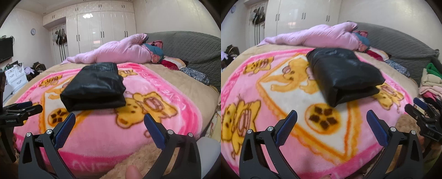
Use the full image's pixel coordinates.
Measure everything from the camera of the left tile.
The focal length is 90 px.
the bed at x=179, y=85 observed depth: 0.398 meters
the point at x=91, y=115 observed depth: 0.251 meters
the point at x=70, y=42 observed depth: 2.263 meters
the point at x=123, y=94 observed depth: 0.357 meters
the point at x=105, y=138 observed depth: 0.178 meters
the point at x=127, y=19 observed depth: 2.102 meters
